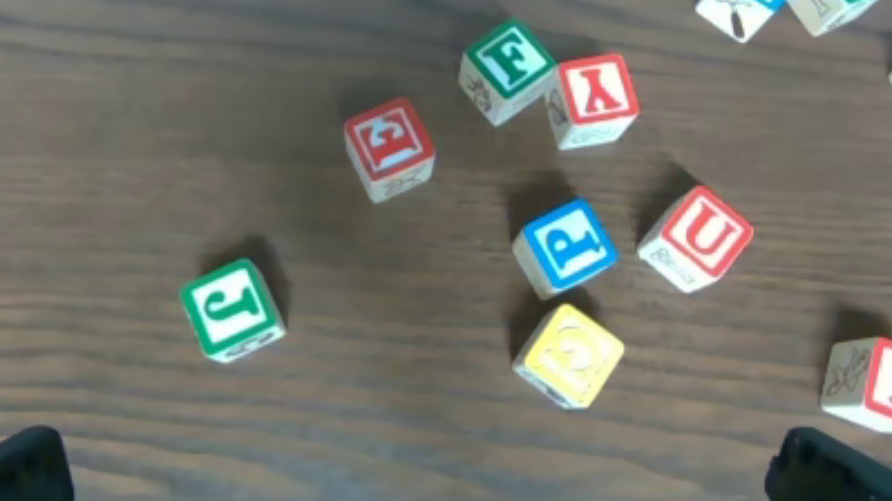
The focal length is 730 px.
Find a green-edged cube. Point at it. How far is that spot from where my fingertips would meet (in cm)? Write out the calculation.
Where the fingertips would meet: at (407, 470), depth ≈ 9.5 cm
Green-edged cube: at (226, 300), depth ≈ 28.4 cm
Forward = object depth - fingertip depth = 28.4 - 9.5 = 18.9 cm
Right of the fingertips ≈ -7.2 cm
Down from the fingertips ≈ 0.0 cm
Distance = √(forward² + right² + down²) = √(18.9² + (-7.2)² + 0.0²) = 20.2 cm
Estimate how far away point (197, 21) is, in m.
0.350
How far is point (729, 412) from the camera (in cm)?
31.0
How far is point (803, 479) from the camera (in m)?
0.086
